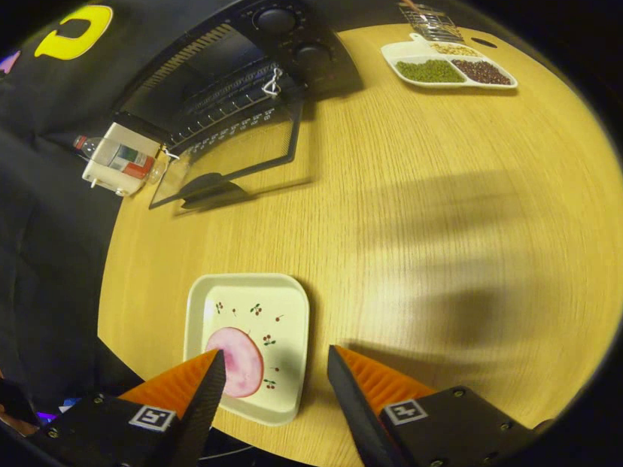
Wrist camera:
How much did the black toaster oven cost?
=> The photo can't tell me what the oven cost.
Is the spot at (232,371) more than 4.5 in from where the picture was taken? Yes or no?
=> yes
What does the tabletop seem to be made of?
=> It seems to be made of wood or a wood-look laminate.
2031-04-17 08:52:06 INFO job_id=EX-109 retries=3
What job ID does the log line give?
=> The job ID in the log line is EX-109.
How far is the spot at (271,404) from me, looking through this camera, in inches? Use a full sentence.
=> The distance from the camera to the spot at (271,404) comes out to 6.3 in.
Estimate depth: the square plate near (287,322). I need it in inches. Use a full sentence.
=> The square plate near (287,322) is at a depth of 7.3 in.
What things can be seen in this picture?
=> Toaster oven, square plate, pink round item, divided dish, bottle, table, gripper fingers
